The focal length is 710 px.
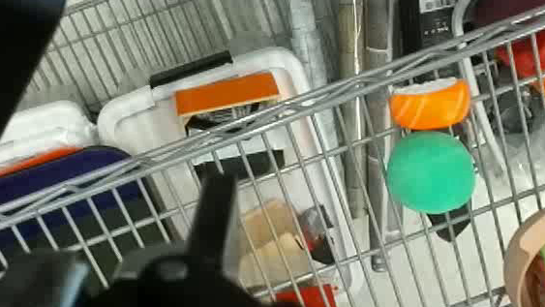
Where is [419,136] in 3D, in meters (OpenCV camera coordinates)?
(0.110, -0.013, 0.526)

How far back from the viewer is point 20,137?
3.155 feet

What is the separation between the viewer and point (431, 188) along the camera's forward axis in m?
0.51

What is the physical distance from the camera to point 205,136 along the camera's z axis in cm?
57.5

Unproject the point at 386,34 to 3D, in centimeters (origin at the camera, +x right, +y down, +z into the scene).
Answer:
(18.1, -18.9, 111.0)

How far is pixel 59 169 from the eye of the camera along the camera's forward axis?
949 mm

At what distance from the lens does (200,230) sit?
0.444ft

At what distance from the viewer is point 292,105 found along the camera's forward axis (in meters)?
0.57

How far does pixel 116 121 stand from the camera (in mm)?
979

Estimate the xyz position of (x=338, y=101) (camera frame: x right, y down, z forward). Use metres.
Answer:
(0.051, -0.041, 0.549)

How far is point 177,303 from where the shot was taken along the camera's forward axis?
11.1 centimetres

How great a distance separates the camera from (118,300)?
0.395ft
